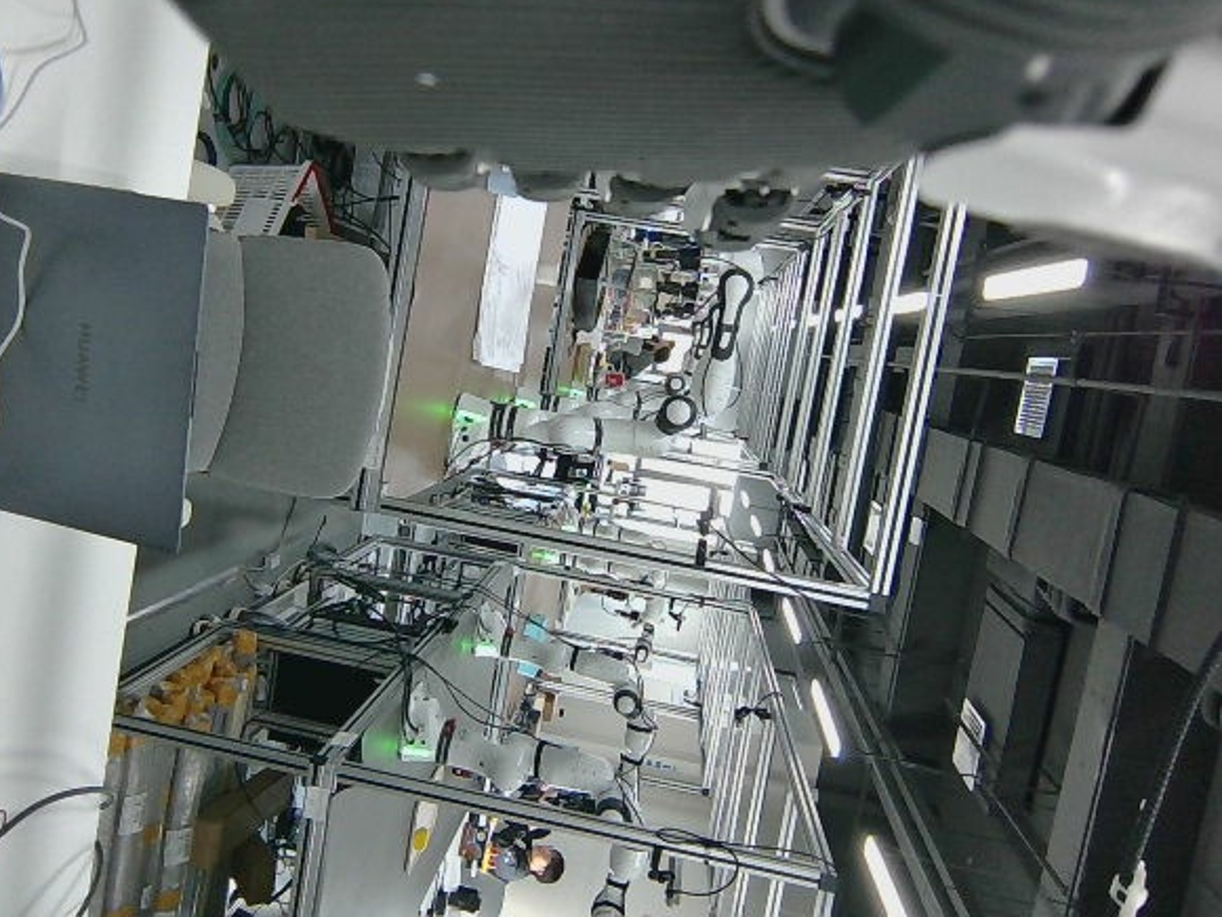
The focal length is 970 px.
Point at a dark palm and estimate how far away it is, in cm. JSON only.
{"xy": [613, 15], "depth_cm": 8.8}
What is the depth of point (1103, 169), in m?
0.103
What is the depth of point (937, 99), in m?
0.087
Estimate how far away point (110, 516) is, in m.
0.886
